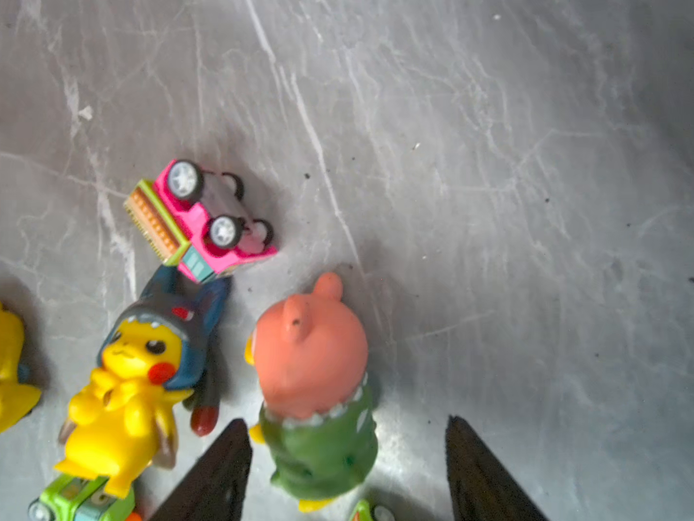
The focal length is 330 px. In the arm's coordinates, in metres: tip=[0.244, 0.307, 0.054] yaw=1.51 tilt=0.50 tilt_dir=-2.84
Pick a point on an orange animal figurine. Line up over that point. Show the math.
Orange animal figurine: at (307, 344)
Where the gripper would land: (348, 419)
Offset right in the image ≈ -0.012 m
Offset up in the image ≈ 0.022 m
Image right, in the arm's axes = (cos(yaw), sin(yaw)) = (cos(1.51), sin(1.51)) = (0.061, 0.998)
Image up, in the arm's axes = (-sin(yaw), cos(yaw)) = (-0.998, 0.061)
Move = offset right × image right + offset up × image up = -0.012 × (0.061, 0.998) + 0.022 × (-0.998, 0.061) = (-0.023, -0.011) m
Goal = tip + move = (0.244, 0.307) + (-0.023, -0.011) = (0.221, 0.296) m
Distance to move = √((-0.023)² + (-0.011)²) = 0.025 m
Lined up before moving (within 0.02 m)? 0.025 ≥ 0.02, so no
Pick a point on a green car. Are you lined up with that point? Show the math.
Green car: at (78, 515)
Where the gripper would land: (348, 419)
Offset right in the image ≈ -0.110 m
Offset up in the image ≈ -0.050 m
Image right, in the arm's axes = (cos(yaw), sin(yaw)) = (cos(1.51), sin(1.51)) = (0.061, 0.998)
Image up, in the arm's axes = (-sin(yaw), cos(yaw)) = (-0.998, 0.061)
Move = offset right × image right + offset up × image up = -0.110 × (0.061, 0.998) + (-0.050) × (-0.998, 0.061) = (0.043, -0.113) m
Goal = tip + move = (0.244, 0.307) + (0.043, -0.113) = (0.287, 0.194) m
Distance to move = √(0.043² + (-0.113)²) = 0.121 m
Lined up (within 0.02 m)? 0.121 ≥ 0.02, so no
